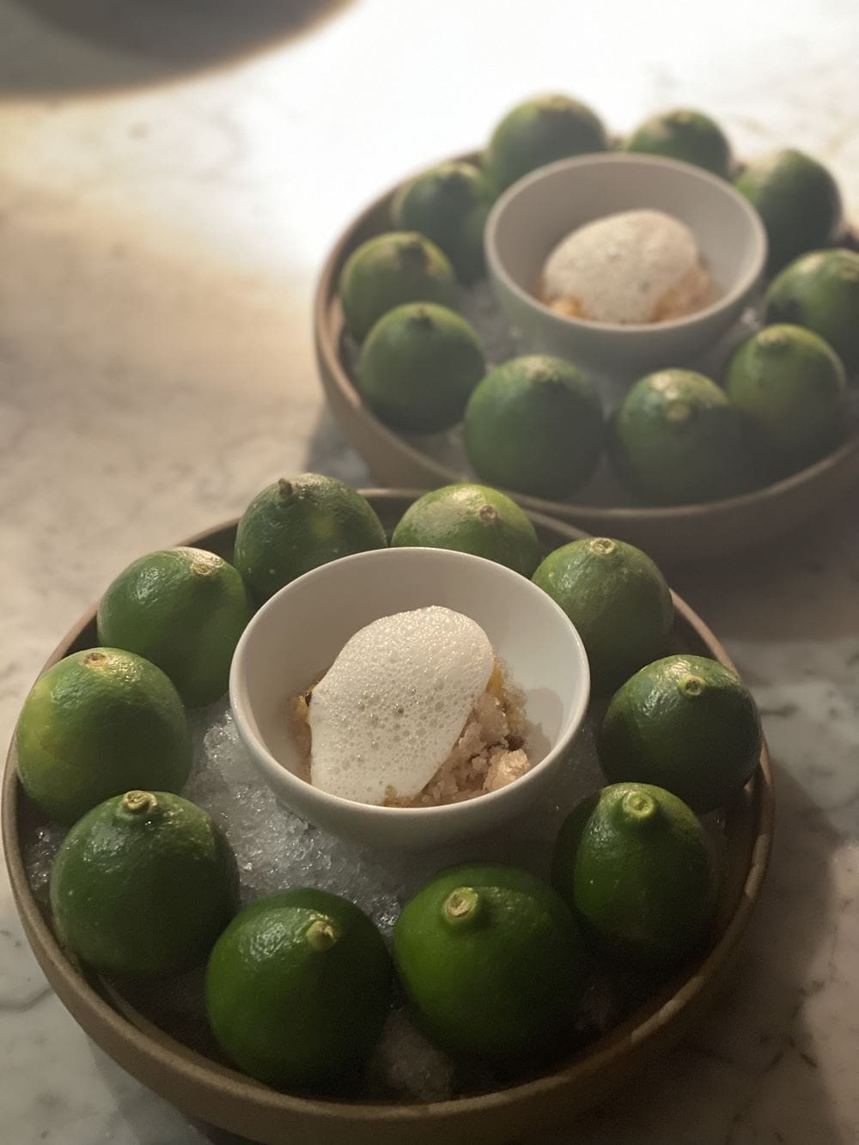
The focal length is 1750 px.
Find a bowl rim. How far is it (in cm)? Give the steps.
Position in the image: (405, 813)
Edges: (233, 707), (590, 686)
Size in the image = √((590 - 233)² + (707 - 686)²) = 358 px
Physical size ≈ 10.1 cm
Distance = focal length × physical size / size in the image = 1750 × 10.1 / 358 = 49.4 cm
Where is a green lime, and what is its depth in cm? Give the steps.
Position in the image: (298, 989)
Edges: (275, 1085), (323, 892)
Size in the image = √((323 - 275)² + (1085 - 892)²) = 199 px
Physical size ≈ 5.2 cm
Distance = focal length × physical size / size in the image = 1750 × 5.2 / 199 = 45.7 cm
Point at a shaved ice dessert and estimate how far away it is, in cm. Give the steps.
Position in the image: (411, 715)
Edges: (292, 734), (521, 697)
Size in the image = √((521 - 292)² + (734 - 697)²) = 232 px
Physical size ≈ 6.8 cm
Distance = focal length × physical size / size in the image = 1750 × 6.8 / 232 = 51.3 cm
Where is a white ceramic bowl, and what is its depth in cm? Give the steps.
Position in the image: (363, 600)
Edges: (229, 690), (587, 669)
Size in the image = √((587 - 229)² + (690 - 669)²) = 359 px
Physical size ≈ 11.0 cm
Distance = focal length × physical size / size in the image = 1750 × 11.0 / 359 = 53.6 cm
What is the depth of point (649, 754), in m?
0.505
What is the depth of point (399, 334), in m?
0.643
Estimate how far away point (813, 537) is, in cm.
67.1
